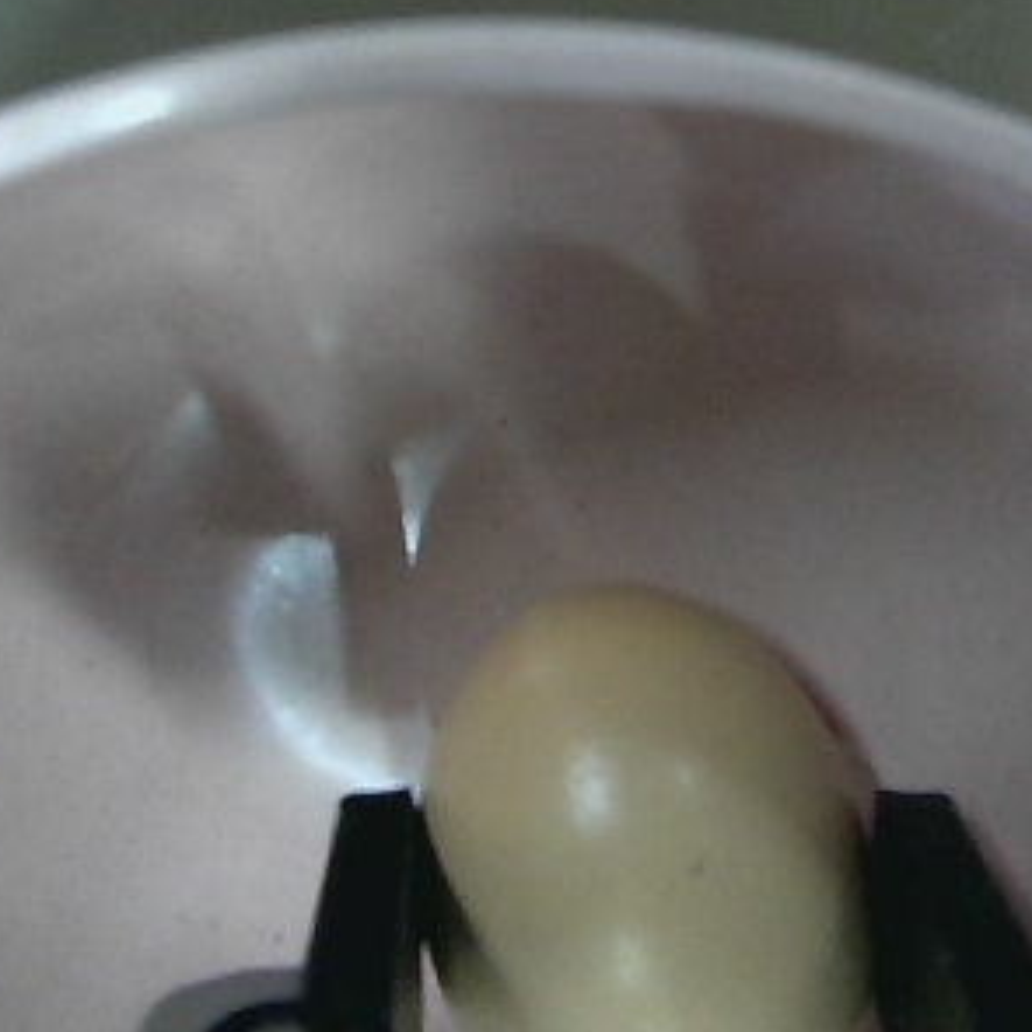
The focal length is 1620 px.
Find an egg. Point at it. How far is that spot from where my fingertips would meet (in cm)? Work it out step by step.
Where the fingertips would meet: pixel (642, 896), depth ≈ 16.0 cm
Egg: pixel (641, 799), depth ≈ 14.2 cm
Forward = object depth - fingertip depth = 14.2 - 16.0 = -1.8 cm
Right of the fingertips ≈ -0.1 cm
Down from the fingertips ≈ -1.5 cm
Total distance = √(forward² + right² + down²) = √((-1.8)² + (-0.1)² + (-1.5)²) = 2.3 cm
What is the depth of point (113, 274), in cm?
14.9
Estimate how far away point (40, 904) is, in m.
0.163
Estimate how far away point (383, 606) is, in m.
0.160
